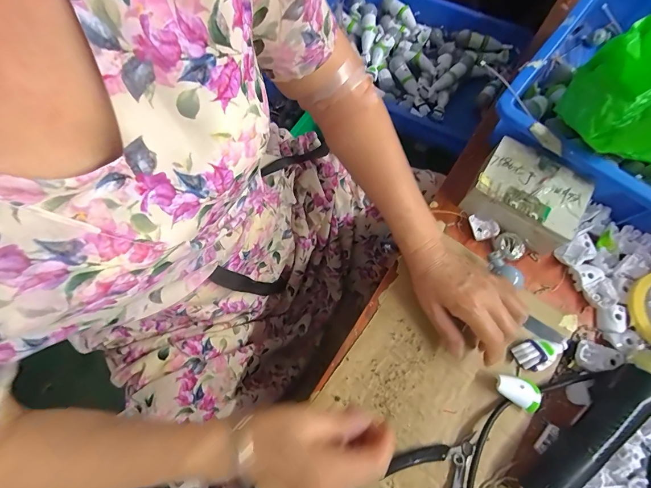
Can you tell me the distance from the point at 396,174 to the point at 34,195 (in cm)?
30.1

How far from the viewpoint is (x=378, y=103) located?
1.133ft

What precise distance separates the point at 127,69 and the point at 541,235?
0.426 meters

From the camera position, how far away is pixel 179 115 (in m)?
0.193

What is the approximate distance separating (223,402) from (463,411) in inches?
11.28

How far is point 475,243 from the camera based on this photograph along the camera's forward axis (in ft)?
1.360

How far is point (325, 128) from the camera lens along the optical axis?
374 mm

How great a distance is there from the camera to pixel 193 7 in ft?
0.583

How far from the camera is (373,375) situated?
0.358 meters

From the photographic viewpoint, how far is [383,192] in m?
0.366

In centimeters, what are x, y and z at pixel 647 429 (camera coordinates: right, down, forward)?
(33.1, 19.0, 33.8)

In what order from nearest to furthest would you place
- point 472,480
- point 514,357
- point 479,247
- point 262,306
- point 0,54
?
point 0,54
point 472,480
point 514,357
point 479,247
point 262,306

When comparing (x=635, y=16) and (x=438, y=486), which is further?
(x=635, y=16)

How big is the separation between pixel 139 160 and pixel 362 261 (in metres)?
0.470

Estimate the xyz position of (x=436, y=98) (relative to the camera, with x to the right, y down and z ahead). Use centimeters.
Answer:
(25.6, -33.5, 75.9)

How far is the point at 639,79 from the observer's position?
36.0 centimetres

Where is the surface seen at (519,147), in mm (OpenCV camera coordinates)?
(242, -121, 412)

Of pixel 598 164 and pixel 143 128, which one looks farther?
pixel 598 164

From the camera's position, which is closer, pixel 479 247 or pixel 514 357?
pixel 514 357

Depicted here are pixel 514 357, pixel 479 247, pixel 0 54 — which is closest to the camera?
pixel 0 54

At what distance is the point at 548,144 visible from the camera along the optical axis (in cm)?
38.9

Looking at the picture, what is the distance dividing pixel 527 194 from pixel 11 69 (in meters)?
0.445

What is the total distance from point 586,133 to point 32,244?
47.8cm
